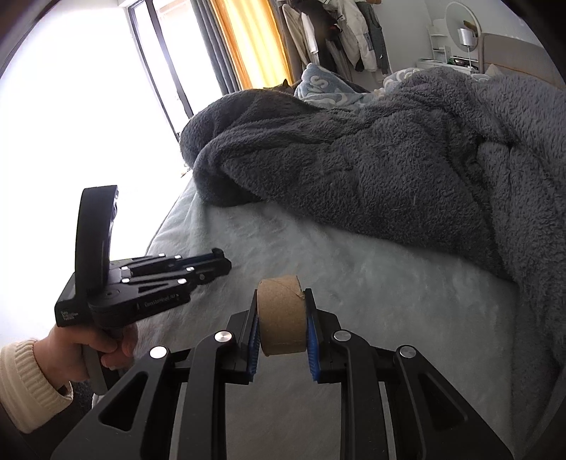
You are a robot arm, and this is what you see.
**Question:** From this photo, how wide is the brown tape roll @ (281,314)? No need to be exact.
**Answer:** About 1 in across.

